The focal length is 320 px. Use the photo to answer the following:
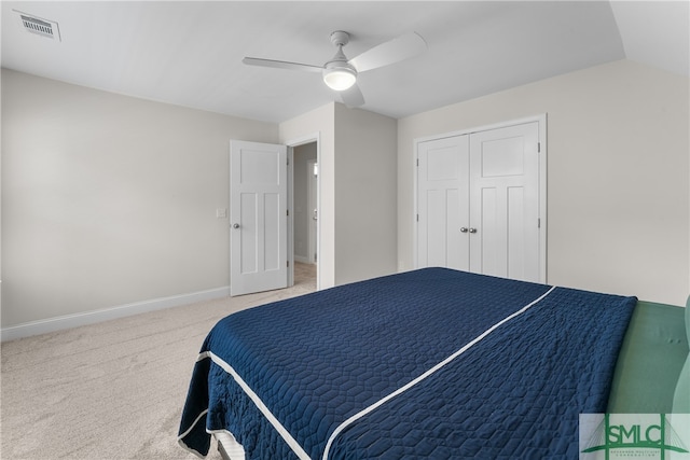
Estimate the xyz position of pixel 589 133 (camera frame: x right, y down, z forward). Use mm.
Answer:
(2136, -849, 2775)

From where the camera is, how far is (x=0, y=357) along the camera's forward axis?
2.51 metres

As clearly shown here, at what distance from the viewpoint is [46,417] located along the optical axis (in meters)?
1.80

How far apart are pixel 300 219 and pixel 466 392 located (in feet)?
19.5

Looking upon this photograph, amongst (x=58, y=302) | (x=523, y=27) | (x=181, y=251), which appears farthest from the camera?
(x=181, y=251)

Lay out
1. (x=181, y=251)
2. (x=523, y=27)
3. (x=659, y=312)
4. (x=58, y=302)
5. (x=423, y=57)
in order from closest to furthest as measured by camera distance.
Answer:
(x=659, y=312)
(x=523, y=27)
(x=423, y=57)
(x=58, y=302)
(x=181, y=251)

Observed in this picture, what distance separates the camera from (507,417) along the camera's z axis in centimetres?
73

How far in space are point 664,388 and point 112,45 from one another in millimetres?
3521

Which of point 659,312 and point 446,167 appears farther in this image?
point 446,167

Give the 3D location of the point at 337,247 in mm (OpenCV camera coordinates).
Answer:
(-83, 203, 3742)

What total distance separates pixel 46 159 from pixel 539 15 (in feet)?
13.7

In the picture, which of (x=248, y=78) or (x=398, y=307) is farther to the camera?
(x=248, y=78)

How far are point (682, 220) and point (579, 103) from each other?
4.01ft

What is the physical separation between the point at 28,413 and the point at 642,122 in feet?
15.2

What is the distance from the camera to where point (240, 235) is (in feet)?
13.6

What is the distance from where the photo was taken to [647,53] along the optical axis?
225 cm

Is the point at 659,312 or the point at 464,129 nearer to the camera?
the point at 659,312

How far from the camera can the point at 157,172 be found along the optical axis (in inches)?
142

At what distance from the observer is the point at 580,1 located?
185 cm

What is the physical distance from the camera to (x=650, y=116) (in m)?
2.46

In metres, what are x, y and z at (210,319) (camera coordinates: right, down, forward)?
(-1.40, 0.93, 3.30)

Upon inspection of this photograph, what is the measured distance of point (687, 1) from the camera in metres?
1.46

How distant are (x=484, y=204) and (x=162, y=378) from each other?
11.1 ft
